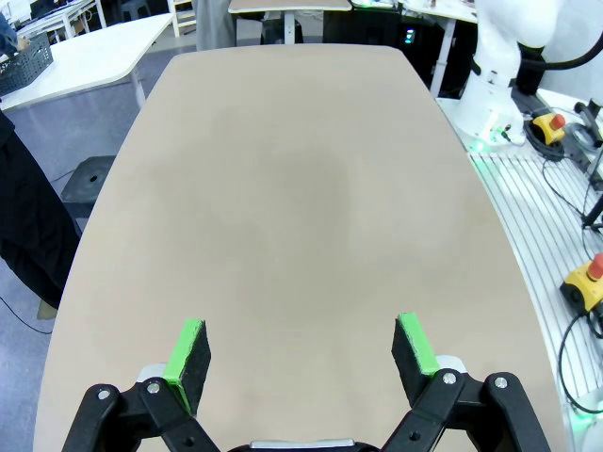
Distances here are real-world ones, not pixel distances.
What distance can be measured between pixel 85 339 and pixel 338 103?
0.560m

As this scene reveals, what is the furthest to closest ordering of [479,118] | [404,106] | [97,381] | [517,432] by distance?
[479,118]
[404,106]
[97,381]
[517,432]

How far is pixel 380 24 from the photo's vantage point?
4.979ft

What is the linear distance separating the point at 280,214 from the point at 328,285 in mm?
119

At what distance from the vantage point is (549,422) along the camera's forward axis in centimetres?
26.2

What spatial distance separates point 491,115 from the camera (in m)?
0.699

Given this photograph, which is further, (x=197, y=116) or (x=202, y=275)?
(x=197, y=116)

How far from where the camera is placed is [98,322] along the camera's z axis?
342 mm

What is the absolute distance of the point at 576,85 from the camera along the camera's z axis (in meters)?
1.819

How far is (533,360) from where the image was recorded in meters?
0.310

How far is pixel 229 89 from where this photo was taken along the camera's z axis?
2.110 ft

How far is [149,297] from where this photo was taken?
1.197 ft

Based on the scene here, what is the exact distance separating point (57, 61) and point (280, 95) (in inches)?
38.21

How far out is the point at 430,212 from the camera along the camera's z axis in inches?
17.47

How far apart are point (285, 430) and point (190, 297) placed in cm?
17.8

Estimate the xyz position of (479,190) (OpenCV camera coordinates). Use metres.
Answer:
(0.272, -0.063, 0.471)

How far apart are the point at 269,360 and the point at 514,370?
270 mm

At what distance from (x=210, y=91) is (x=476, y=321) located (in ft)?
2.032

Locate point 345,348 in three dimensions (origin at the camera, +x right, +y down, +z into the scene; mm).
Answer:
(45, 118, 332)

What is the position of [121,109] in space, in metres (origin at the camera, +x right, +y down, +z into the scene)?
(-1.365, -0.933, 2.245)

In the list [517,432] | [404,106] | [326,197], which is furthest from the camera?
[404,106]

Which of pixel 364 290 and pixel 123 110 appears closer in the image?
pixel 364 290

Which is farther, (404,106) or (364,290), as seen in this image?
(404,106)
